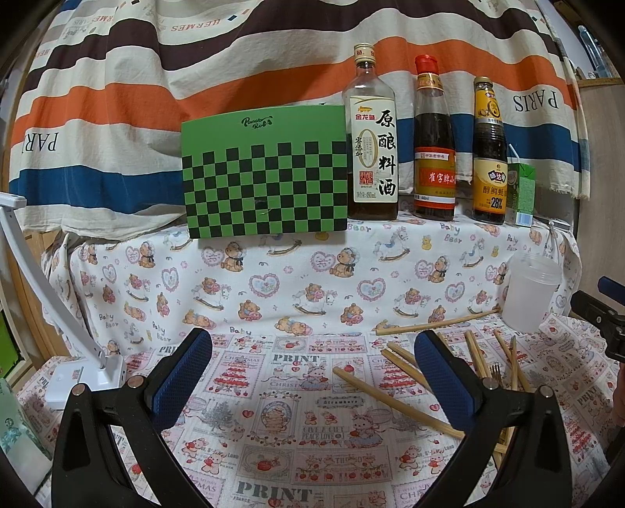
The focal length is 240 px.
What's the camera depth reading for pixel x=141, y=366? ~24.8 centimeters
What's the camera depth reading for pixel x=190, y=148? ~20.9 centimeters
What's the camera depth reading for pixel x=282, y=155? ~21.8 centimeters
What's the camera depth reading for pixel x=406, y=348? ~27.0 centimeters
